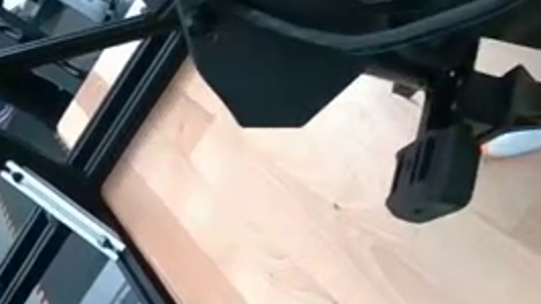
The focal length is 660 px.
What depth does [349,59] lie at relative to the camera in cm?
28.2

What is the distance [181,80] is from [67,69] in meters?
1.360

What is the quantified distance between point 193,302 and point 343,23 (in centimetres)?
32.4

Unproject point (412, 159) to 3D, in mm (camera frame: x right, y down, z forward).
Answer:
(67, 4, 341)

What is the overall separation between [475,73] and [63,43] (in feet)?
1.391

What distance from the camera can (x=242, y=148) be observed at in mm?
575

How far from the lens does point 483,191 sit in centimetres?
41.1

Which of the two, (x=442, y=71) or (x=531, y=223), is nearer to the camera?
(x=442, y=71)

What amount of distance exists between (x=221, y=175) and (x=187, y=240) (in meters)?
0.064

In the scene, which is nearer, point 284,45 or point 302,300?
point 284,45

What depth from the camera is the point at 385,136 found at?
0.477 metres

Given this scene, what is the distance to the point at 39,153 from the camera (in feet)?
2.190

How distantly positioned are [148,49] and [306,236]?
34.4cm

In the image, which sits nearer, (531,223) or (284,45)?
(284,45)

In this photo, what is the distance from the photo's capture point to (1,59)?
0.604 metres

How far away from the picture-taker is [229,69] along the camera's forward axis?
0.280m

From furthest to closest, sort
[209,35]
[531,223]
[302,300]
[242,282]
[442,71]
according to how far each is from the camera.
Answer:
[242,282]
[302,300]
[531,223]
[442,71]
[209,35]

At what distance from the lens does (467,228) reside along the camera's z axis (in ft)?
1.334

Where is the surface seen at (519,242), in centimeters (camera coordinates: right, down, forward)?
(13.2, 5.0, 38.4)

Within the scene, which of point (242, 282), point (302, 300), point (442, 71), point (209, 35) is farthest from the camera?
point (242, 282)

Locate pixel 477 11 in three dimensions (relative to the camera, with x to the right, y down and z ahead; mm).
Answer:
(80, -55, 292)

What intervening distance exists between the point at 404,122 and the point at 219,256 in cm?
17.7

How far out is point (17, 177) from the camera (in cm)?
64.1
